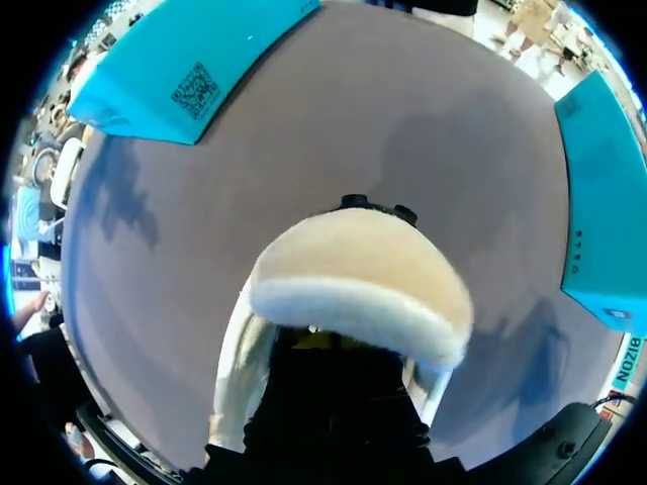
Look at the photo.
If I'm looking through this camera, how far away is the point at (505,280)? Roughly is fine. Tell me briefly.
137 mm from the camera.
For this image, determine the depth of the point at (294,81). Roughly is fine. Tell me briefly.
That's 153 mm.
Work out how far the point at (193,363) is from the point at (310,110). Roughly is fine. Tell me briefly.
That's roughly 254 mm.
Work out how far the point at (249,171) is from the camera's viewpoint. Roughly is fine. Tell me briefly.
Estimated at 151 mm.
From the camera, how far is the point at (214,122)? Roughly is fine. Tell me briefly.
Close to 156 mm.
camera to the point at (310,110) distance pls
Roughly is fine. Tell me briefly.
Approximately 151 mm.
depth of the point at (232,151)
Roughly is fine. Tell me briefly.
Depth: 153 mm.
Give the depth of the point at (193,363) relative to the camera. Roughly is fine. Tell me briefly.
Maybe 147 mm.
